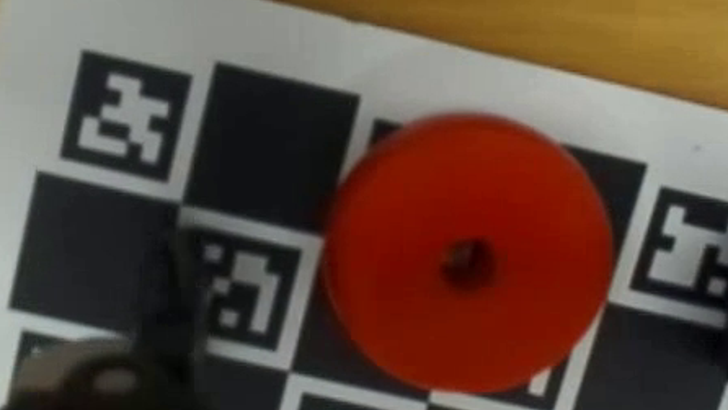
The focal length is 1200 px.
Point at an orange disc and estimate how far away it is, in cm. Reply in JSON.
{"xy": [467, 267], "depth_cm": 16.1}
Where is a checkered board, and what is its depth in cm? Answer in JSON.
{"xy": [185, 103], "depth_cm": 16.1}
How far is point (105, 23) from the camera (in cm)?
15.8
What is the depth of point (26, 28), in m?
0.16
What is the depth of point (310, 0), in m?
0.16
